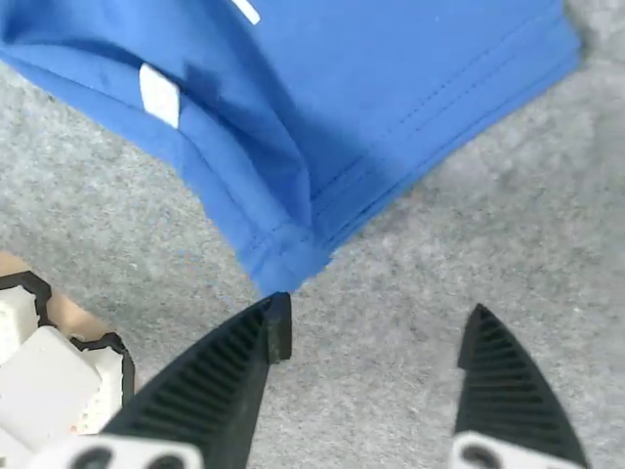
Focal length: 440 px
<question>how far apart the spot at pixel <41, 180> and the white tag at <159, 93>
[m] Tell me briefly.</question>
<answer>Roughly 0.079 m in a straight line.</answer>
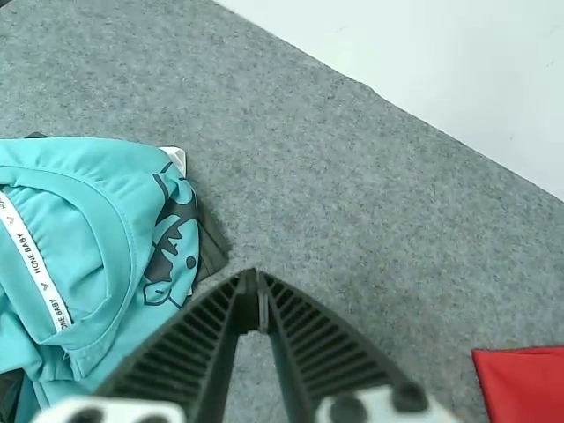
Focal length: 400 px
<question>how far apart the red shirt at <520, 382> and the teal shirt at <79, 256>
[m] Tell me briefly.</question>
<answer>Roughly 0.377 m in a straight line.</answer>
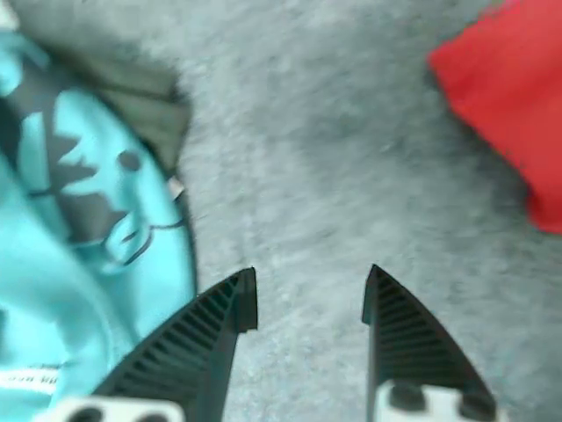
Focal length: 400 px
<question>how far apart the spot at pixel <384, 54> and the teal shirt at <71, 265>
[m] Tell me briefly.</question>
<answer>Roughly 0.159 m in a straight line.</answer>
